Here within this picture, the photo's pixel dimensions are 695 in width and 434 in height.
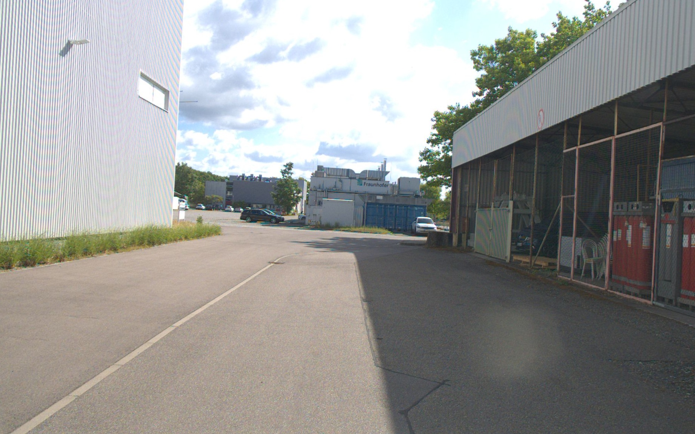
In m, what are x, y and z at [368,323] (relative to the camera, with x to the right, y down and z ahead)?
(0.29, 1.42, 8.50)

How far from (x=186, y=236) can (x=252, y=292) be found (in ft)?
45.7

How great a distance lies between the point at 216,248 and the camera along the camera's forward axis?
22814 mm

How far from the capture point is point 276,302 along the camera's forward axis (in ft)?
33.8

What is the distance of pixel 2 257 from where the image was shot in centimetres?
1150

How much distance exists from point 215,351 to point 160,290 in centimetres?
484

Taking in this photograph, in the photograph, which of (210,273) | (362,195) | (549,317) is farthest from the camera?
(362,195)

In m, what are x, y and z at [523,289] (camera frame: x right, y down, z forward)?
(3.88, 1.52, 13.40)

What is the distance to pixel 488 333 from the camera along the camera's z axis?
8052 millimetres

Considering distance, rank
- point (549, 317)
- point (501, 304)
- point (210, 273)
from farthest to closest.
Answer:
point (210, 273) > point (501, 304) > point (549, 317)

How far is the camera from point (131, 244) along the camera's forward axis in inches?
717

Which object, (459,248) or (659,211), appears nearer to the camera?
(659,211)

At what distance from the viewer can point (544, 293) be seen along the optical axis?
41.8 feet

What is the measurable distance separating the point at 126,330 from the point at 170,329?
1.80 feet

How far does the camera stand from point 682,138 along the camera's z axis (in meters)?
23.8

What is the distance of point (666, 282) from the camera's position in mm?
11627

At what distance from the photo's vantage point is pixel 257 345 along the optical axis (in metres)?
6.97

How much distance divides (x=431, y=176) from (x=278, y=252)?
21.9 meters

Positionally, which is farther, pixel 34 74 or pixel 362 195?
pixel 362 195

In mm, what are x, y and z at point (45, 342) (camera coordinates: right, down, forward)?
(-3311, 1307, 6687)

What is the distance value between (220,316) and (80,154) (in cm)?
1371

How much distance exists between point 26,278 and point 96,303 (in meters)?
2.97
